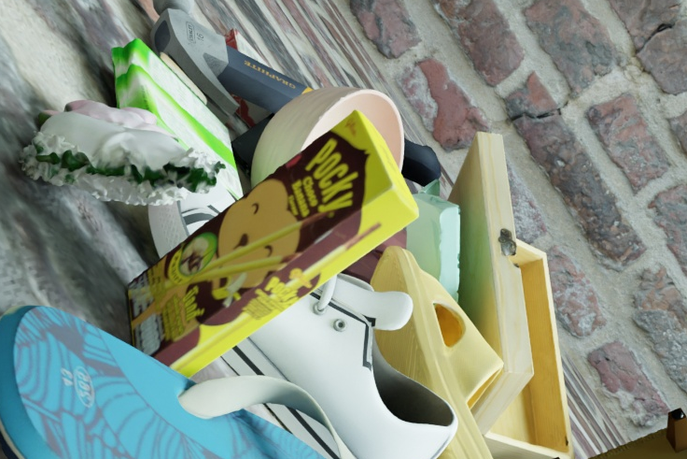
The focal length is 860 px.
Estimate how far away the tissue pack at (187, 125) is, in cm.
58.9
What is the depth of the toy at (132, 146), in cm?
44.7
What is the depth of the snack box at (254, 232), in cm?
40.4
